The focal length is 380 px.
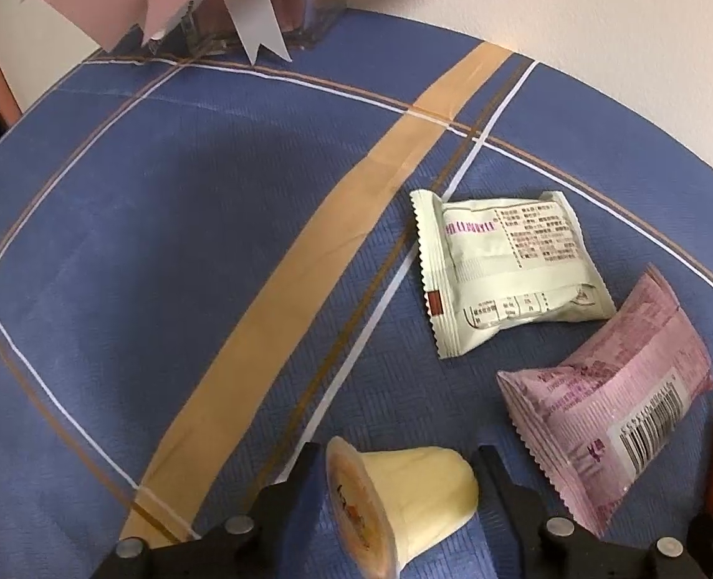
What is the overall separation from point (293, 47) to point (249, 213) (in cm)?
17.2

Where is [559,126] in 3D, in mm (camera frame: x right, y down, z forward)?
(125, -111, 206)

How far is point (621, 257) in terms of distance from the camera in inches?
6.19

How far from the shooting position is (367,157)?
183 millimetres

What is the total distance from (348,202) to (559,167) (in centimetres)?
12.0

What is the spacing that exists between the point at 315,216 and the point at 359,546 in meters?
0.129

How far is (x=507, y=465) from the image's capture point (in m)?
0.116

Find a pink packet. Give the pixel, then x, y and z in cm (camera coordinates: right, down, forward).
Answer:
[607,406], at (7.4, 3.3, 9.2)

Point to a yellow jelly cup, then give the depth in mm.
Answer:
[407, 505], 87 mm

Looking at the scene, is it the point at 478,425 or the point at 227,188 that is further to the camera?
the point at 227,188

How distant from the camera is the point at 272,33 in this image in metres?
0.198

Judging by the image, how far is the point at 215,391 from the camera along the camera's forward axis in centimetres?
12.9

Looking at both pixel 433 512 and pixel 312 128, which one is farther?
pixel 312 128

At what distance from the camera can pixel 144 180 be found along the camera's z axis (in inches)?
7.16

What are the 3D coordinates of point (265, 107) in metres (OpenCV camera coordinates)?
(-0.055, -0.110, 0.207)

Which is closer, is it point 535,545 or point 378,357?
point 535,545

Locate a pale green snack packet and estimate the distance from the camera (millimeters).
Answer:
[507, 269], 132 millimeters

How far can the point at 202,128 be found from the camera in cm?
20.0

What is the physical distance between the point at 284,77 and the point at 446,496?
252mm

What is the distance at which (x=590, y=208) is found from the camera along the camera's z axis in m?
0.171
